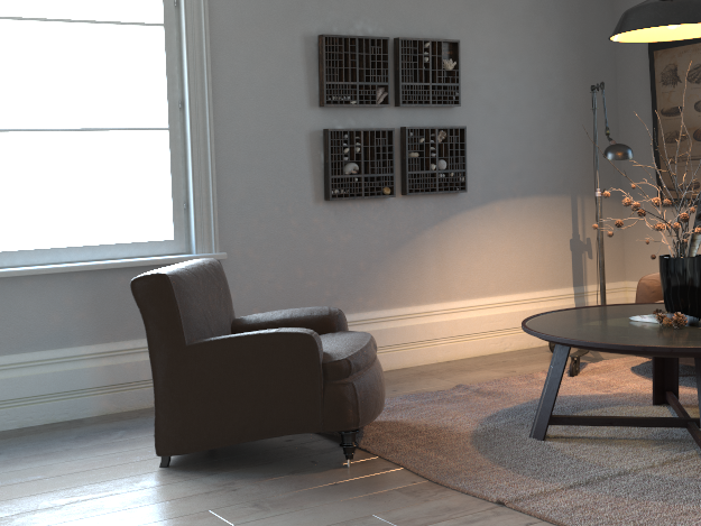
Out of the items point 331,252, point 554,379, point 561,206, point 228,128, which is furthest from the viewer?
point 561,206

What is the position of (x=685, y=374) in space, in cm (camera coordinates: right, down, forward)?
(179, 59, 553)

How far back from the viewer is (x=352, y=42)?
578cm

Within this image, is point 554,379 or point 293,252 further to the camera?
point 293,252

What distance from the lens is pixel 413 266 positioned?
6133 millimetres

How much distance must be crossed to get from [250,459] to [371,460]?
0.50 m

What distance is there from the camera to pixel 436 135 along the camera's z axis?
6099mm

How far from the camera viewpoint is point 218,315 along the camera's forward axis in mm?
4369

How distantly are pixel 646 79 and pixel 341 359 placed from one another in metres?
3.91

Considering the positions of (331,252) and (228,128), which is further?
(331,252)

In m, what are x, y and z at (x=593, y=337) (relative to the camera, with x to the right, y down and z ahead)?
(0.92, 0.28, 3.89)

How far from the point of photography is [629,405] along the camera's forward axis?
481cm

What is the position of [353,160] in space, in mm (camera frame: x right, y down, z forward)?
(19, -595, 5781)

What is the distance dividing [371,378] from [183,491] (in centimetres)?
89

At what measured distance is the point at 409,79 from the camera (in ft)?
19.6

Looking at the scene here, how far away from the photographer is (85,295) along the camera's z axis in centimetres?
500

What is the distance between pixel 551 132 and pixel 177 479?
3.88m

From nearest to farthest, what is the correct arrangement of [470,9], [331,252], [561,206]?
[331,252] → [470,9] → [561,206]

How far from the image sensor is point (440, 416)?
184 inches

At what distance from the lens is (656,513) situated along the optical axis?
332 cm

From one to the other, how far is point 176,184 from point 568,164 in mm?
2853

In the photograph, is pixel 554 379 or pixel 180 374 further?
pixel 554 379

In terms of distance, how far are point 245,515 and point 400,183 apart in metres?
3.02
